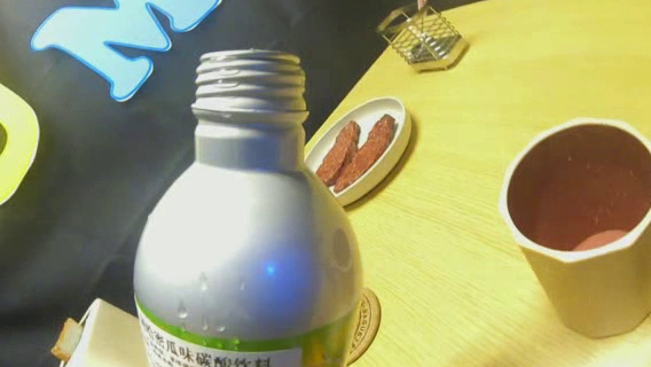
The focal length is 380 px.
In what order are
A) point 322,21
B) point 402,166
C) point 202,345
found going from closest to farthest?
point 202,345 → point 402,166 → point 322,21

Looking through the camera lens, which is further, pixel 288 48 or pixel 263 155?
pixel 288 48

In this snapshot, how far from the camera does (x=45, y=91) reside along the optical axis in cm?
56.0

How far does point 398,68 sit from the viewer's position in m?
0.73

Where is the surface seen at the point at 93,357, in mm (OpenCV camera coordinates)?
(-266, 228, 331)

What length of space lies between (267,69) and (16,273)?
79.2 centimetres

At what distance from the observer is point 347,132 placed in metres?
0.60

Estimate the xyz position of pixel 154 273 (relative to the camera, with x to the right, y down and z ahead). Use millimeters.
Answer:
(-38, 23, 75)

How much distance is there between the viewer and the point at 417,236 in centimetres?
36.3

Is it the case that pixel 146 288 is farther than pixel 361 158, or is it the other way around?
pixel 361 158

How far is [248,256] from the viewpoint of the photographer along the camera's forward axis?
7.4cm

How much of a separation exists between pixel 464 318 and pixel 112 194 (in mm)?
641

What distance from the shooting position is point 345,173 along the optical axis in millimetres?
526

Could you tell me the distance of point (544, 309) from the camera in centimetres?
21.6

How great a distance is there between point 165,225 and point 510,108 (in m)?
0.43

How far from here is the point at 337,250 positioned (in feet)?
0.28

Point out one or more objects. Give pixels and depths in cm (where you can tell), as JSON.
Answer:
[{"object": "single cup", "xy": [594, 225]}, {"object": "table", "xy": [536, 362], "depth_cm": 18.9}]

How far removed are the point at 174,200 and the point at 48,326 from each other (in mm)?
803
